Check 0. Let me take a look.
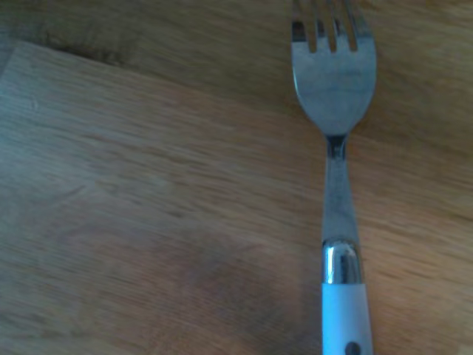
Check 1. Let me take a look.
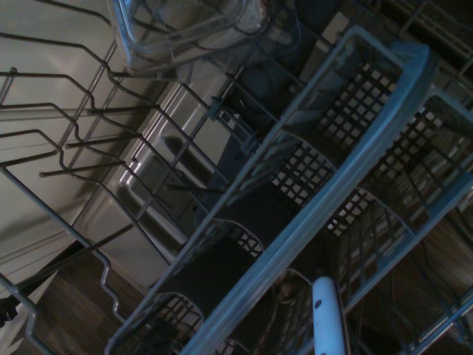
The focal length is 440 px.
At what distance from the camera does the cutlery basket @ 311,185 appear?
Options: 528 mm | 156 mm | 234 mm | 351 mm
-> 351 mm
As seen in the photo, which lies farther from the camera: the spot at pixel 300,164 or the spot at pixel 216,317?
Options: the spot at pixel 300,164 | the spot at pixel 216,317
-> the spot at pixel 300,164
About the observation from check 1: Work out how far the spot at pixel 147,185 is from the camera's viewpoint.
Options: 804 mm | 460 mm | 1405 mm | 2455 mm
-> 804 mm
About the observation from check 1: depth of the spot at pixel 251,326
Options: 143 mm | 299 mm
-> 299 mm
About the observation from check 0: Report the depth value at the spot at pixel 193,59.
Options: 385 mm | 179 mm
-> 179 mm
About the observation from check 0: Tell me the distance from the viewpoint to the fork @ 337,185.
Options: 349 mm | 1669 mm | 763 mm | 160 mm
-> 160 mm
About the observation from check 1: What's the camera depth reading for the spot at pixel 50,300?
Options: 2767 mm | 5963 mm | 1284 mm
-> 1284 mm
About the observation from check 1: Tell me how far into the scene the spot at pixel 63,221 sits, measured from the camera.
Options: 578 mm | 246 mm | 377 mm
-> 377 mm
